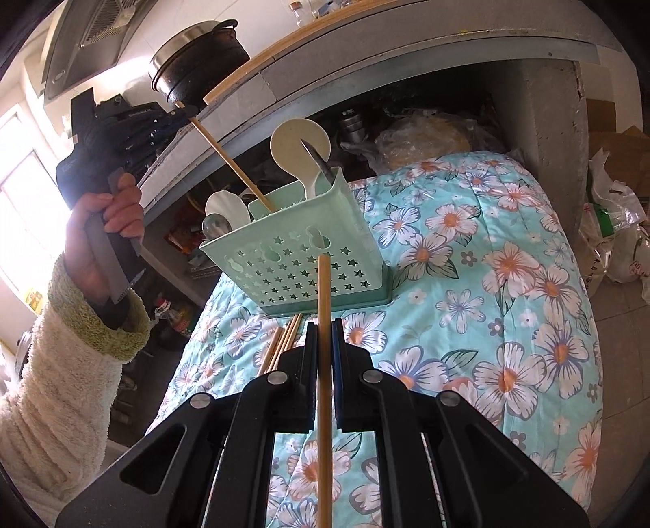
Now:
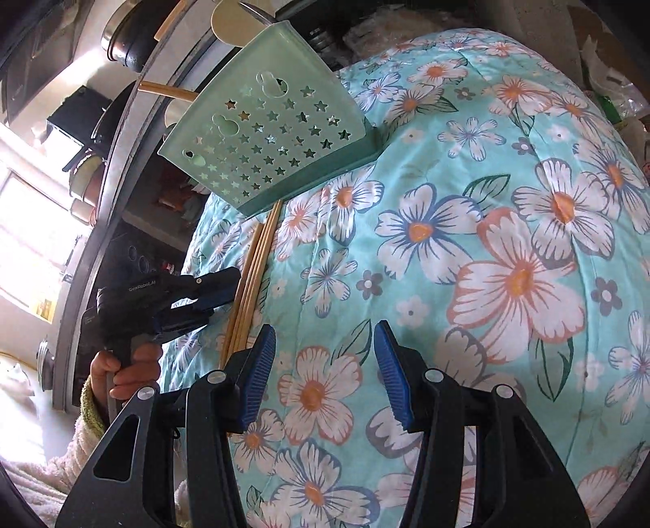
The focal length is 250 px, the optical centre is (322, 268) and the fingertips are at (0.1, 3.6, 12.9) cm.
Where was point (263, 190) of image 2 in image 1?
[288, 302]
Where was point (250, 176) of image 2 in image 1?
[279, 291]
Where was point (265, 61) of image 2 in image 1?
[316, 220]
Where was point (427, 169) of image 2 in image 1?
[421, 332]
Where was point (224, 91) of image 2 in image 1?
[274, 228]
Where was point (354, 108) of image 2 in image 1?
[376, 260]
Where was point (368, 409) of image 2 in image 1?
[352, 485]
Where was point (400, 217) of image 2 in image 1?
[394, 367]
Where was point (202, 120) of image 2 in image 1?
[249, 240]
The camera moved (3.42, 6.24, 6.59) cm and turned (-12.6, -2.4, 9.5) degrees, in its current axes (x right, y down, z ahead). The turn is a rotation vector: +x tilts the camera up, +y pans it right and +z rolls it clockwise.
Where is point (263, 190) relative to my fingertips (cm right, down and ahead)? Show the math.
Match in image 1: (288, 302)
Lens distortion: too large to triangulate
Depth: about 25.2 cm
Right of the camera: about -6.2 cm
Down from the camera: about -8.3 cm
From the fingertips = (right, down, depth) - fingertips = (-6.2, -8.3, 25.2) - (0.1, 3.6, 12.9) = (-6.3, -11.9, 12.3) cm
Between the fingers? no
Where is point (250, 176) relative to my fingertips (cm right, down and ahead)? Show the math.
Match in image 1: (279, 291)
Lens distortion: too large to triangulate
Depth: about 23.7 cm
Right of the camera: about -7.4 cm
Down from the camera: about -9.4 cm
From the fingertips = (right, down, depth) - fingertips = (-7.4, -9.4, 23.7) - (0.1, 3.6, 12.9) = (-7.5, -13.0, 10.8) cm
Between the fingers? no
